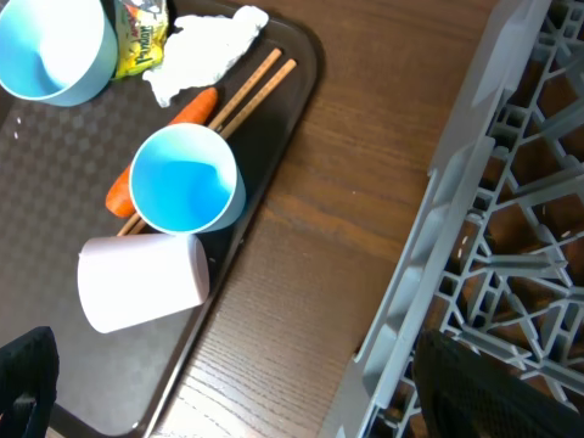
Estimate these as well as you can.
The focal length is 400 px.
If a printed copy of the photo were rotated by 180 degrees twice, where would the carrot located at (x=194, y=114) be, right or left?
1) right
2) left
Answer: 2)
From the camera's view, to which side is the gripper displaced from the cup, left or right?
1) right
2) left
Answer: 1)
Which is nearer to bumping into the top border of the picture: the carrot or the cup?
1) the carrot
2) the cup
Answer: 1)
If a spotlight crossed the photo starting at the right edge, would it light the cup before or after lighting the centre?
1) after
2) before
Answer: 1)
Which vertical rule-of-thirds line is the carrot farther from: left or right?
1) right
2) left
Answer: 1)
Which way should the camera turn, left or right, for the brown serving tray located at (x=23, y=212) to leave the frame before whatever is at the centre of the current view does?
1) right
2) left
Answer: 1)
